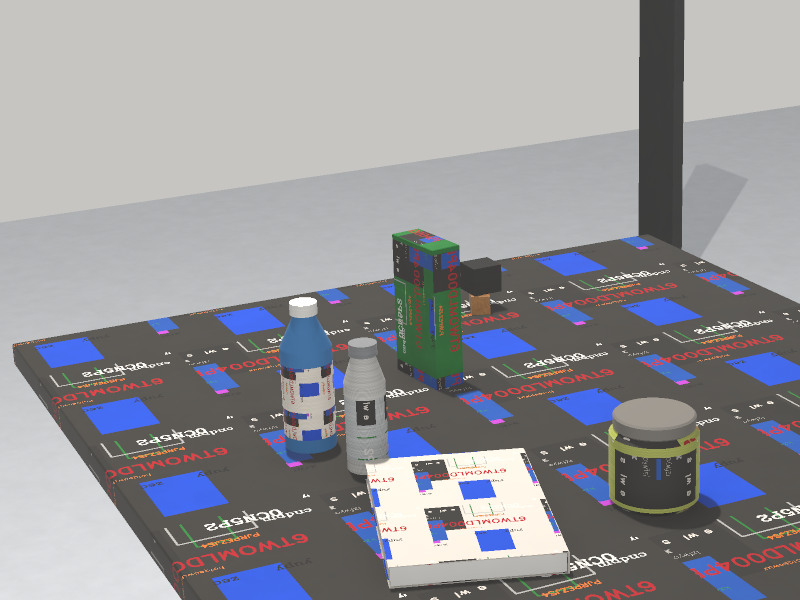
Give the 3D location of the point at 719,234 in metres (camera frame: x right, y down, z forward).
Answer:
(1.038, -0.213, 5.751)

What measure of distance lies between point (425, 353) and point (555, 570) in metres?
0.502

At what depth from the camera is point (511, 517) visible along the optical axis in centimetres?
169.2

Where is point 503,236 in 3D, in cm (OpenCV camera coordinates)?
(34.1, -20.9, 582.5)

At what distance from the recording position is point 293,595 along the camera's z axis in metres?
1.605

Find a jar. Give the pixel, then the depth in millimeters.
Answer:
[654, 456], 1705 millimeters

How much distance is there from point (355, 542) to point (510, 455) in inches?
8.49

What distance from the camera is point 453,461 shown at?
5.979 ft

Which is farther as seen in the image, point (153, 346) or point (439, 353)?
point (153, 346)

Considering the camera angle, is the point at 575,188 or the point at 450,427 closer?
the point at 450,427

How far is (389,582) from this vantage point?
5.314 ft

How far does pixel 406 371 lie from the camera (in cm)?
212.5

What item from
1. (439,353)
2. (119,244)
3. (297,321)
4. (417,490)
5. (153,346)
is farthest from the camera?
(119,244)

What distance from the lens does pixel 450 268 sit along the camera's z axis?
80.22 inches

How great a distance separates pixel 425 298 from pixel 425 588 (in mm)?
516

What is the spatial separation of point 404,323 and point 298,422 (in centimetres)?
25.7

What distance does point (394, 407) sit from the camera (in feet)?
6.653

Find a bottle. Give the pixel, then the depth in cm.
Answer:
[307, 381], 188.4 cm

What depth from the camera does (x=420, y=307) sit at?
2066mm
